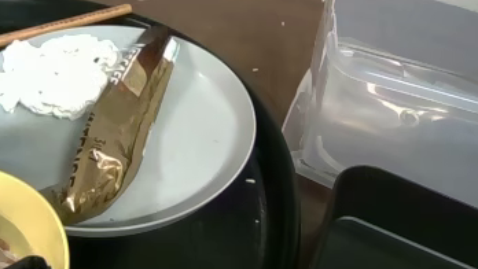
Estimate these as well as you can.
Which border of the frame, right or left, lies furthest from the wrapper?

Right.

Facing the lens head-on, would the wrapper be off to your left or right?

Right.

